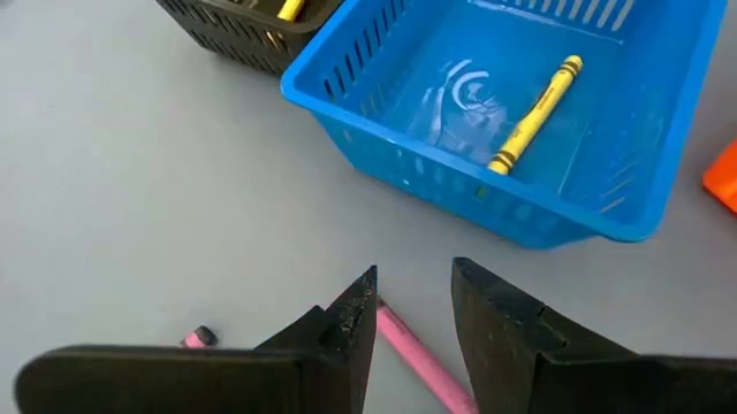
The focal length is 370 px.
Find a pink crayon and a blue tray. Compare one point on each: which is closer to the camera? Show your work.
Pink crayon: at (415, 351), depth ≈ 12.9 cm
Blue tray: at (380, 138), depth ≈ 10.8 cm
Compare the depths: 10.8 < 12.9
Answer: blue tray
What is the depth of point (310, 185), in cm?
16.7
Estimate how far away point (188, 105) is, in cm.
19.4
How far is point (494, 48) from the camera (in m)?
0.190
